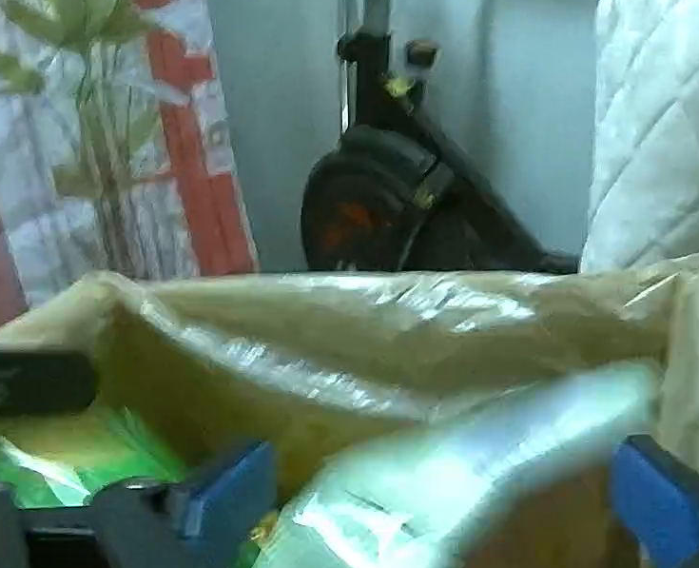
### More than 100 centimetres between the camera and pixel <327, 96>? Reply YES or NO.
YES

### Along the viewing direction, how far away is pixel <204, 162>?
It's 107.8 centimetres away.

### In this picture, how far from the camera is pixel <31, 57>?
About 87.9 centimetres.

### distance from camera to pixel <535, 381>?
About 26.6 centimetres from the camera.

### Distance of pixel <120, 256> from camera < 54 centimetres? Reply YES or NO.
NO

